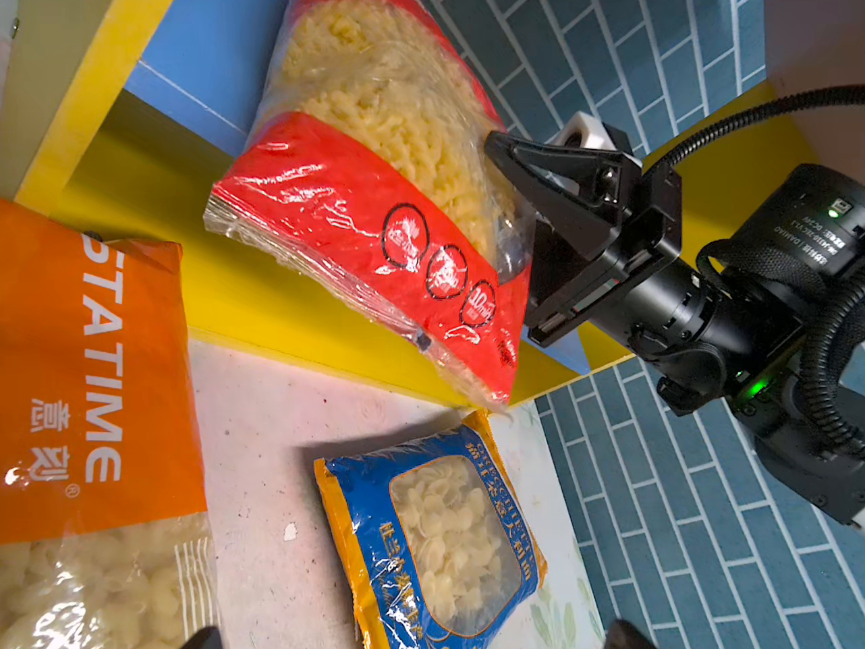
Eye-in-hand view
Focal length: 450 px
**lateral offset of the blue-yellow bag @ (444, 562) from the gripper fingers? [cm]**
2.8 right

**Along the approach axis only, how far from the fingertips to the blue-yellow bag? [cm] Digits only.**
18.8

